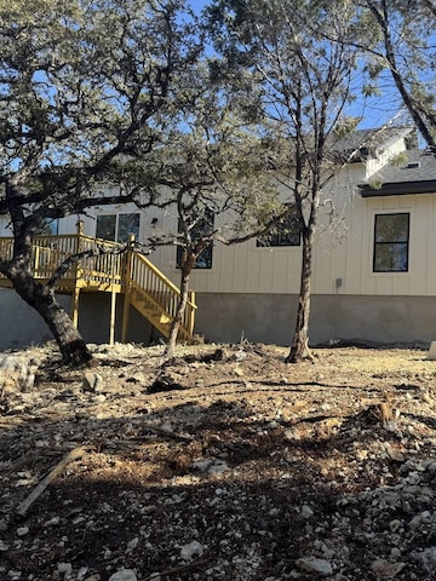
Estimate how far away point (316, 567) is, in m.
2.653
